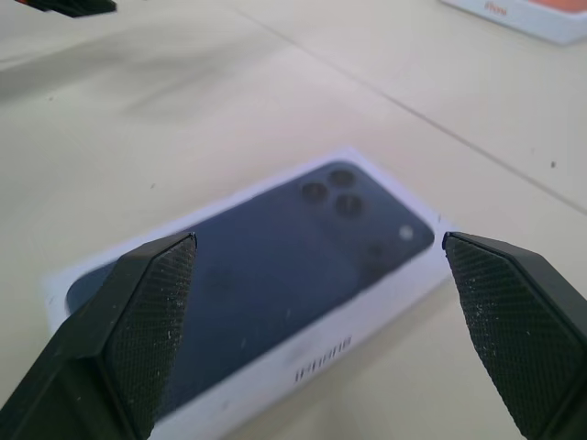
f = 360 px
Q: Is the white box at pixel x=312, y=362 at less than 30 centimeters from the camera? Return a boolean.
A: True
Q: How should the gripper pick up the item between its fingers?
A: Gently, by its opposite sides
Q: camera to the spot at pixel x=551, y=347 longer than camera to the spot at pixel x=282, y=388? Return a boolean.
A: False
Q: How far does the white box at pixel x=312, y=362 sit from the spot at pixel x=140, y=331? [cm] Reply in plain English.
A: Straight-line distance, the spot at pixel x=140, y=331 to the white box at pixel x=312, y=362: 9.9 centimeters.
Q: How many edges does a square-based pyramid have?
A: Eight edges
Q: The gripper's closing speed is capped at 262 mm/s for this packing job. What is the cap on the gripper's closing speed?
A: The closing speed is capped at 262 mm/s.
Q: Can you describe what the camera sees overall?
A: Two dark, ridged gripper fingers reach in from the lower corners toward a white phone package with a dark phone pictured on top. It rests on a pale surface crossed by a thin seam. Part of another white-edged item with an orange top shows at the upper right, and a dark object pokes in at the upper left.
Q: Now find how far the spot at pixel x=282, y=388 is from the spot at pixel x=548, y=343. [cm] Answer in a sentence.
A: A straight line from the spot at pixel x=548, y=343 to the spot at pixel x=282, y=388 would be 10.3 centimeters long.
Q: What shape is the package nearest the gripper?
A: A flat rectangular box
